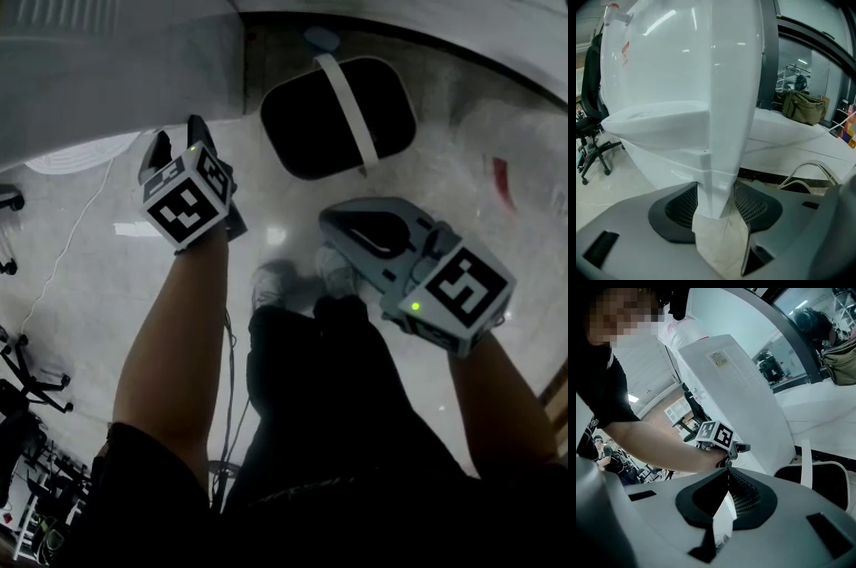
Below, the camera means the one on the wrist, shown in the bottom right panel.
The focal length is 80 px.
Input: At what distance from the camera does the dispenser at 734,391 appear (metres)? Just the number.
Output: 0.288
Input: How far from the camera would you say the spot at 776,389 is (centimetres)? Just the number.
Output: 55.2
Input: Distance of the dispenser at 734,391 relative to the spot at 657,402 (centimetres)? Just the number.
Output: 416.4
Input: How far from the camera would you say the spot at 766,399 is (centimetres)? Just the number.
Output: 32.0
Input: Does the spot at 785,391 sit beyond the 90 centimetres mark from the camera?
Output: no
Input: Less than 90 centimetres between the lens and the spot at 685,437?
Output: no
